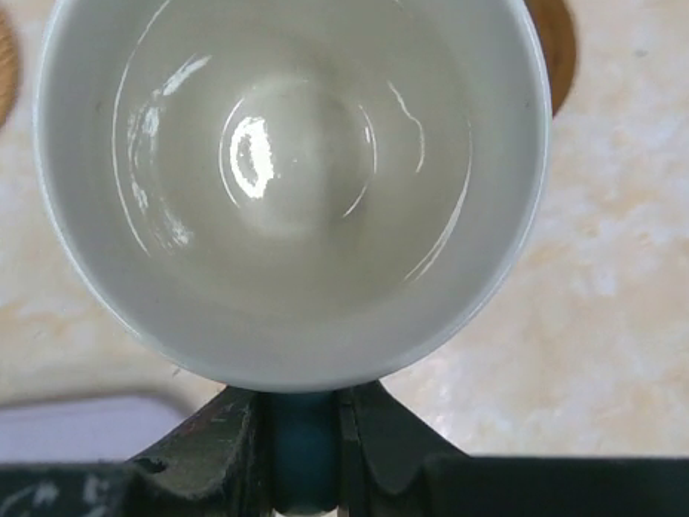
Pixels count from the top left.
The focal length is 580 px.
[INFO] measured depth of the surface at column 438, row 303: 10 cm
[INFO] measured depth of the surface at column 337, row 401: 11 cm
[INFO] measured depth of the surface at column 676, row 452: 28 cm
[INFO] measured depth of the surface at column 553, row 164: 29 cm
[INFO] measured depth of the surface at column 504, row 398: 28 cm
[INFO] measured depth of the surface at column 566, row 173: 29 cm
